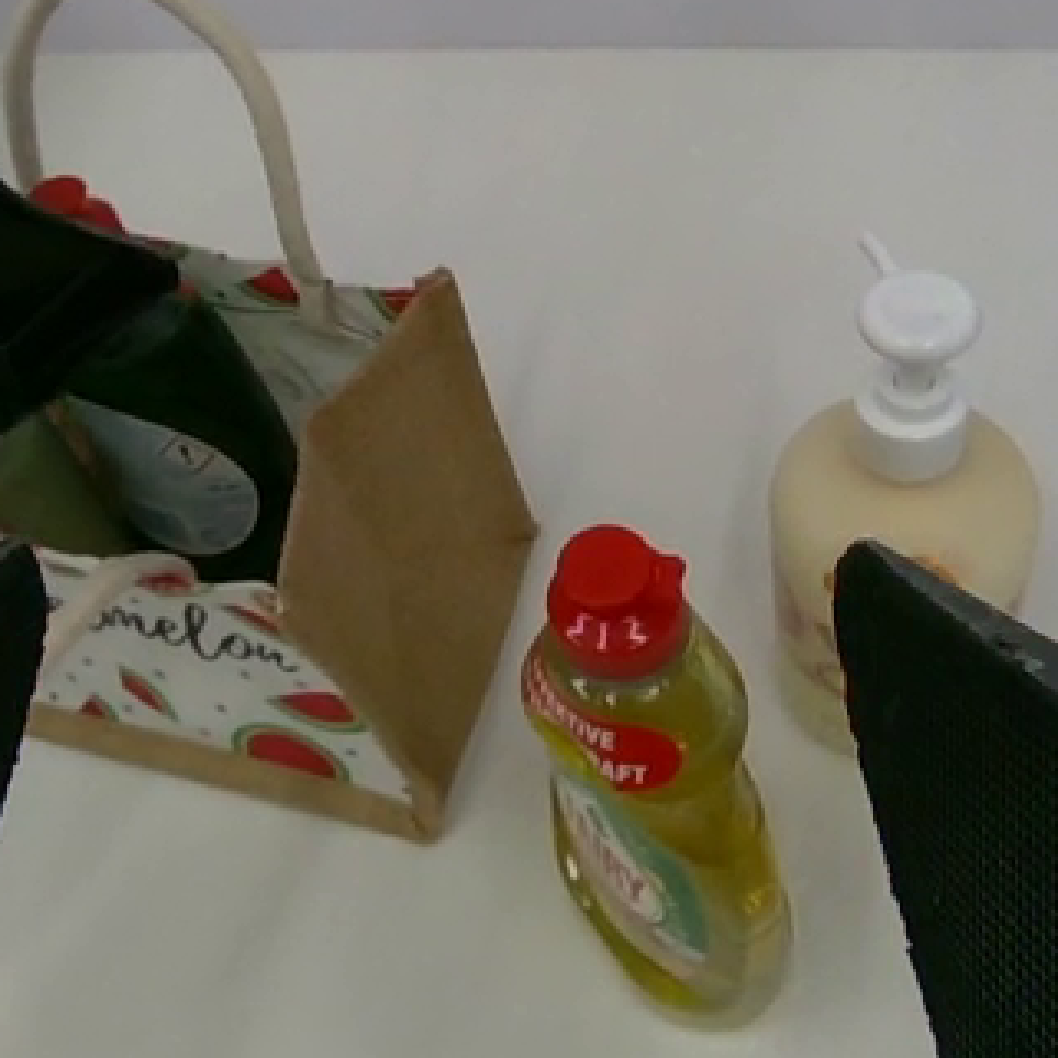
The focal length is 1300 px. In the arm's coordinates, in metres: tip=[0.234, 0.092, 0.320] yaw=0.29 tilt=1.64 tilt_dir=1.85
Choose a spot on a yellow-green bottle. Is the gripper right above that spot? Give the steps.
Yellow-green bottle: at (664, 835)
Spot straight below the gripper: below the picture
Gap right in the picture ≈ 0.019 m
Gap up in the picture ≈ 0.046 m
Picture right, in the arm's axes = (cos(yaw), sin(yaw)) = (cos(0.29), sin(0.29)) = (0.958, 0.286)
Picture up, in the arm's axes = (-sin(yaw), cos(yaw)) = (-0.286, 0.958)
Move = gap right × picture right + gap up × picture up = 0.019 × (0.958, 0.286) + 0.046 × (-0.286, 0.958) = (0.005, 0.050) m
Target = tip + move = (0.234, 0.092) + (0.005, 0.050) = (0.239, 0.142) m
Length of the move = √(0.005² + 0.050²) = 0.050 m
Lined up (within 0.02 m)? 0.050 ≥ 0.02, so no
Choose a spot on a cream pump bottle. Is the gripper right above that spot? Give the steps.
Cream pump bottle: at (911, 522)
Spot straight below the gripper: below the picture
Gap right in the picture ≈ 0.096 m
Gap up in the picture ≈ 0.130 m
Picture right, in the arm's axes = (cos(yaw), sin(yaw)) = (cos(0.29), sin(0.29)) = (0.958, 0.286)
Picture up, in the arm's axes = (-sin(yaw), cos(yaw)) = (-0.286, 0.958)
Move = gap right × picture right + gap up × picture up = 0.096 × (0.958, 0.286) + 0.130 × (-0.286, 0.958) = (0.055, 0.152) m
Target = tip + move = (0.234, 0.092) + (0.055, 0.152) = (0.289, 0.244) m
Length of the move = √(0.055² + 0.152²) = 0.162 m
Lined up (within 0.02 m)? 0.162 ≥ 0.02, so no
